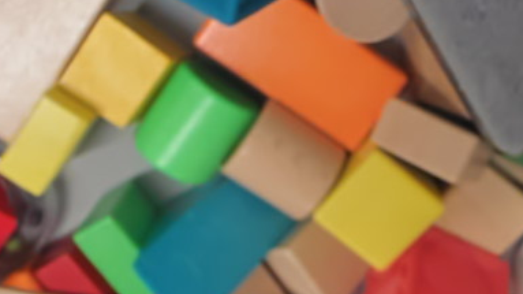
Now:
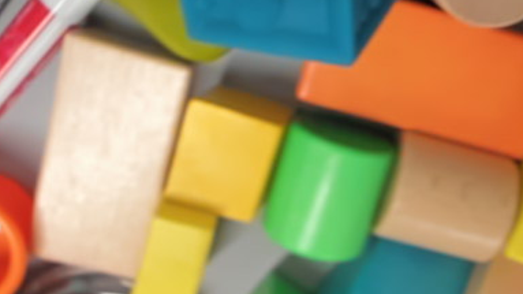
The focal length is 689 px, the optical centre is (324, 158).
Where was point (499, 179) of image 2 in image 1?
[326, 158]
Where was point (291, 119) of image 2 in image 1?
[183, 58]
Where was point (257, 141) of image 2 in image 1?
[148, 65]
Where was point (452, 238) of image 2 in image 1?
[277, 191]
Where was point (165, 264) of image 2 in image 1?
[41, 137]
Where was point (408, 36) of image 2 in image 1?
[293, 25]
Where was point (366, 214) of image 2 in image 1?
[219, 153]
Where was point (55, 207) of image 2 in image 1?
out of view
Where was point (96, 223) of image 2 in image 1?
out of view
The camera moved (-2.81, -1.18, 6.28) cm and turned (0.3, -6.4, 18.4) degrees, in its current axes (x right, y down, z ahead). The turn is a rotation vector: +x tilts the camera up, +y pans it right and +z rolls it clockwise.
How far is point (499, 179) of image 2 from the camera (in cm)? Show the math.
In image 1: (326, 158)
Lens distortion: small
Without the rotation = (326, 158) rotated by (-0.3, 6.4, -18.4) degrees = (402, 149)
Disparity in x = 402 - 499 = -97 px
Pixels from centre = 402 - 324 = 78 px
Depth = (focal length * move right - pixels from centre * move ahead) / disparity = (689 * (-2.81) - 78 * 6.28) / (-97) = (-1936.09 - 489.84) / (-97) = -2425.93 / (-97) = 25.0 cm
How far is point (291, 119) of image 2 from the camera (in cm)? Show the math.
In image 1: (183, 58)
Lens distortion: small
Without the rotation = (183, 58) rotated by (-0.3, 6.4, -18.4) degrees = (237, 100)
Disparity in x = 237 - 291 = -54 px
Pixels from centre = 237 - 324 = -87 px
Depth = (focal length * move right - pixels from centre * move ahead) / disparity = (689 * (-2.81) - (-87) * 6.28) / (-54) = (-1936.09 - (-546.36)) / (-54) = -1389.73 / (-54) = 25.7 cm
